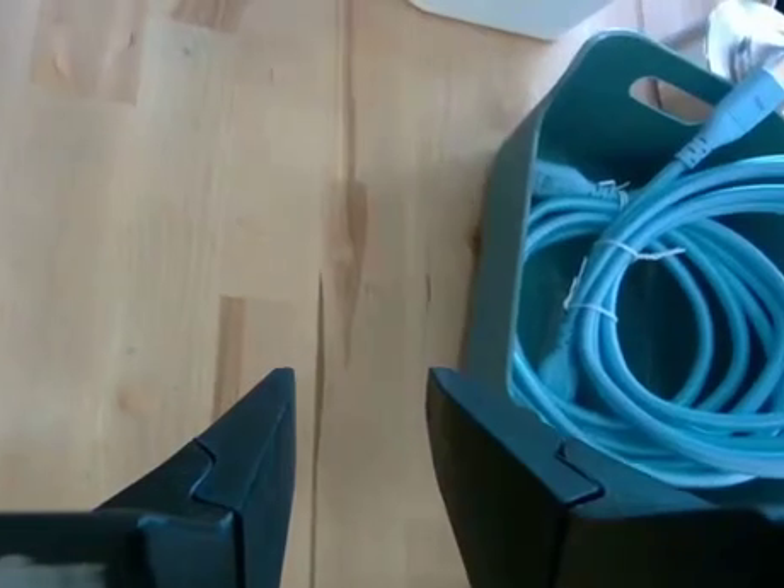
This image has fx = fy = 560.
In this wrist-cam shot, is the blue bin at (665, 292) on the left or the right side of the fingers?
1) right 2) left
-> 1
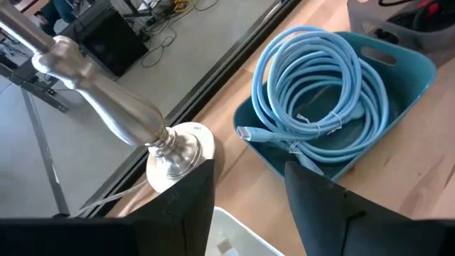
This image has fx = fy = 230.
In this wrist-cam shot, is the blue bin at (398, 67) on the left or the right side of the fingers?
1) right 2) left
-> 1
